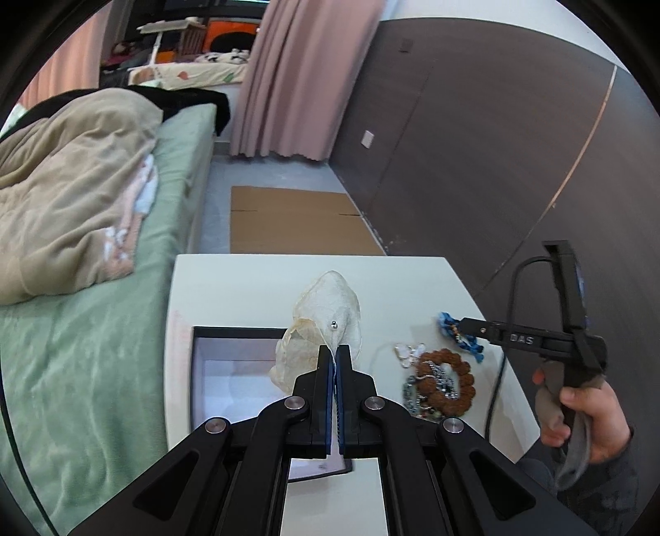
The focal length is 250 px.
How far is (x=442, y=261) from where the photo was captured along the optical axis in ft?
1.442

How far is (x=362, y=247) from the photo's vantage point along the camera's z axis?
1.164 metres

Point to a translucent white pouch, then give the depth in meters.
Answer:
(330, 313), 0.129 meters

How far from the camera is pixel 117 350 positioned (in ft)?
0.594

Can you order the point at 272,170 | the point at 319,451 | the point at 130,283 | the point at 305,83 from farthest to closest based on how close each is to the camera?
the point at 272,170 > the point at 305,83 > the point at 130,283 > the point at 319,451

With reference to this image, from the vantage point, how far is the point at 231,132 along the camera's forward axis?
1256 mm

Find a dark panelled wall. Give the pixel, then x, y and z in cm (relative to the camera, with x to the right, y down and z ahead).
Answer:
(495, 165), at (51.2, -38.0, 61.0)

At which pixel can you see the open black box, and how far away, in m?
[231,371], 0.211 m

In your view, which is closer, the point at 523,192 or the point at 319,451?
the point at 319,451

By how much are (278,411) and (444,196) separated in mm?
946

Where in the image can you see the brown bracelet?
(444, 382)

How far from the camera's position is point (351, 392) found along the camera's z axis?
0.087m

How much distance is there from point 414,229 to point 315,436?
1031 millimetres

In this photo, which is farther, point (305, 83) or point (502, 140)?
point (305, 83)

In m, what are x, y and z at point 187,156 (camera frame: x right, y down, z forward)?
(-0.349, -0.314, 0.484)

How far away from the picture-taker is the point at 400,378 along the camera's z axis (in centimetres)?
26.1

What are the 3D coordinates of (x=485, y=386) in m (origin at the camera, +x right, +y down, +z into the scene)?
(0.207, 0.136, 0.279)

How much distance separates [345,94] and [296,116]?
343 mm

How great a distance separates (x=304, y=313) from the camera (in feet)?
0.428

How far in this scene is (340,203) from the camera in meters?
1.395

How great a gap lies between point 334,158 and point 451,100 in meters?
1.052
